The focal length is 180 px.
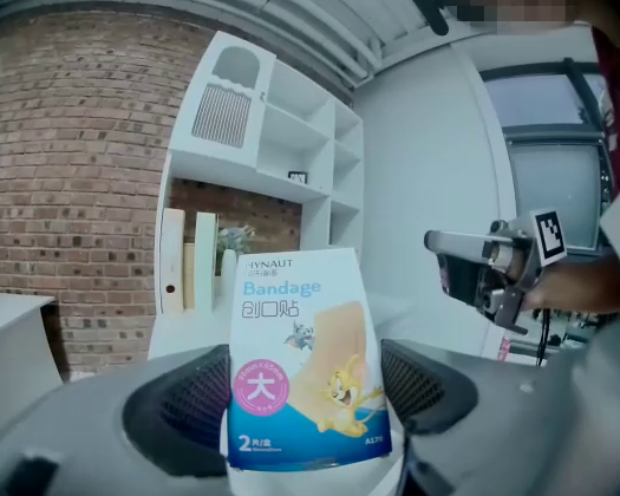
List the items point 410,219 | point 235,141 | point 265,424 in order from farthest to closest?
point 410,219 > point 235,141 > point 265,424

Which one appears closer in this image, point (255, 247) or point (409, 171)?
point (255, 247)

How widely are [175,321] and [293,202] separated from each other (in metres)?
0.91

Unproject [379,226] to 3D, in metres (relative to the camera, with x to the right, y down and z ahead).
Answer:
(0.514, -0.165, 1.277)

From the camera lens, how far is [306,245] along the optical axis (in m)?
1.00

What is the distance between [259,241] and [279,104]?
2.811ft

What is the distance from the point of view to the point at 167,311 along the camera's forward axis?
1.401 feet

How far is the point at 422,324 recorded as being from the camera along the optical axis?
981 millimetres

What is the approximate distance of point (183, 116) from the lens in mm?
432

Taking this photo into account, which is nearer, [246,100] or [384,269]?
[246,100]

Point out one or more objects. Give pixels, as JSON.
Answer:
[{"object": "bandage box", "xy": [306, 361]}]

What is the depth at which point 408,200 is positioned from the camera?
1.14 meters

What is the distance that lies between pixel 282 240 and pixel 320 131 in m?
0.64

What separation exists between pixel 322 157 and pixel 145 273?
3.442ft

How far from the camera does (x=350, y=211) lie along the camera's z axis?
3.660 ft

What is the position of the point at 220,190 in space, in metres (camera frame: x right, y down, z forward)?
(-0.446, -0.294, 0.818)

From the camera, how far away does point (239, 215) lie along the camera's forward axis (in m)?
0.89

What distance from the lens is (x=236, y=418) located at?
59mm
